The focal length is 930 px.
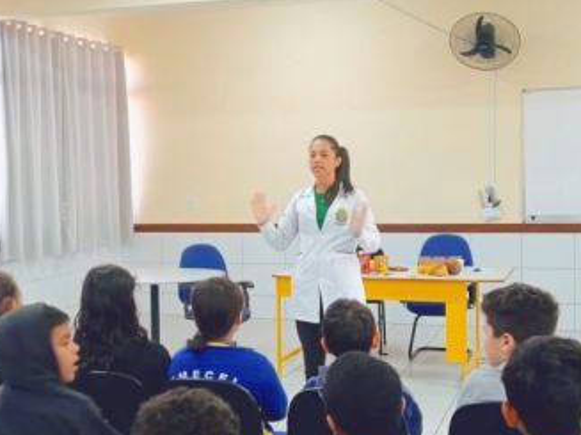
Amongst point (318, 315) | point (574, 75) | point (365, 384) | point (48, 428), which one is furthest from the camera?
point (574, 75)

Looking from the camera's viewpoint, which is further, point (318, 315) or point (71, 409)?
point (318, 315)

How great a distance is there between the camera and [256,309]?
8.58 meters

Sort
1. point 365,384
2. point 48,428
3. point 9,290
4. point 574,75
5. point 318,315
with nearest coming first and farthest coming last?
point 365,384 → point 48,428 → point 9,290 → point 318,315 → point 574,75

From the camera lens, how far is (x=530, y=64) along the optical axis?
301 inches

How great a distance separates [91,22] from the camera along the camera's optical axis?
27.3 ft

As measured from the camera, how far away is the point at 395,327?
7.97 meters

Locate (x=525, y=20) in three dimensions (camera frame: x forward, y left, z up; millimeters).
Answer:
(7658, -1878, 1575)

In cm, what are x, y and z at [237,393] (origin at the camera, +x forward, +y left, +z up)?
(270, 16, -52)

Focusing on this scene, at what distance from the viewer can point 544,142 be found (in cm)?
763

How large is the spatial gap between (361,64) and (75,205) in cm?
272

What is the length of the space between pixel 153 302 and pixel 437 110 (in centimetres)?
314

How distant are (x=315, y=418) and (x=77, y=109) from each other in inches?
222

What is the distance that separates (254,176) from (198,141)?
0.65 meters

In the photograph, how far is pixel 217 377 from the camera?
2.93m

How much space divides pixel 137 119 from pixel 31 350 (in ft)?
21.5

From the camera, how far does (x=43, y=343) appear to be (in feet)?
7.97

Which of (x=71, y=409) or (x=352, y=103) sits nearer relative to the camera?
(x=71, y=409)

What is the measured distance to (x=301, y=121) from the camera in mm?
8344

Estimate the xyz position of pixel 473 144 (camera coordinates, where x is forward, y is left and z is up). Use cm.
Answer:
(782, -151, 60)

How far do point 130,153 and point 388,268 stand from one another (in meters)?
3.47

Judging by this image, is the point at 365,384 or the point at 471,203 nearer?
the point at 365,384

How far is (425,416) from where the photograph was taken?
16.7 feet
